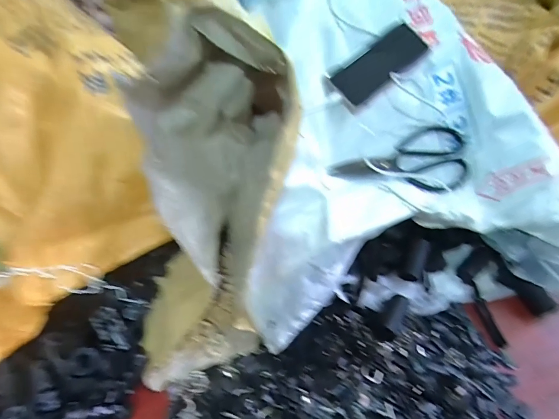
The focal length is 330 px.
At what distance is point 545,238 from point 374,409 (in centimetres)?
32.5

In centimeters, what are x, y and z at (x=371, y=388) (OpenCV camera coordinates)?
(10.6, 20.6, 38.2)

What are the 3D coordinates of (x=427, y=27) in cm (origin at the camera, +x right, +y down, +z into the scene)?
(24.5, -30.0, 54.8)

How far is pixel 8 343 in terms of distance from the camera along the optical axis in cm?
36.0

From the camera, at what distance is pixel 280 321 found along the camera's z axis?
0.397 metres

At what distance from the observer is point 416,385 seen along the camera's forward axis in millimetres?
387

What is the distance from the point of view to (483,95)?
505 mm

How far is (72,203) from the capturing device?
1.279 feet

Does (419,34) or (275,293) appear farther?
(419,34)

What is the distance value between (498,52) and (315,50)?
388 millimetres

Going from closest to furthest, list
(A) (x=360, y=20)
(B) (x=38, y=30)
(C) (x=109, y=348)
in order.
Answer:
(C) (x=109, y=348) < (B) (x=38, y=30) < (A) (x=360, y=20)

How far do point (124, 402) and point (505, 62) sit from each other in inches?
31.73

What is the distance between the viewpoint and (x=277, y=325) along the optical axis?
39.8 cm

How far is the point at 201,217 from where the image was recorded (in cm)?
38.2

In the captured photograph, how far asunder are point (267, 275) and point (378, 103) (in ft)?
1.030

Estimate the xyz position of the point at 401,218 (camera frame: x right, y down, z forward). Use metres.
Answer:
(0.153, 0.012, 0.416)

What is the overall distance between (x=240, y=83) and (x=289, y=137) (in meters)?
0.089

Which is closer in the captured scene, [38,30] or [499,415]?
[499,415]

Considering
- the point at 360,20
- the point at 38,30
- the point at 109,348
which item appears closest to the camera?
the point at 109,348

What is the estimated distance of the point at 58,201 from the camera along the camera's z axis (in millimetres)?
382

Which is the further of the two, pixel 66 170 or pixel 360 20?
pixel 360 20

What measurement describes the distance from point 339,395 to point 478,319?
0.234 m

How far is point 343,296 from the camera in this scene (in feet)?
1.543
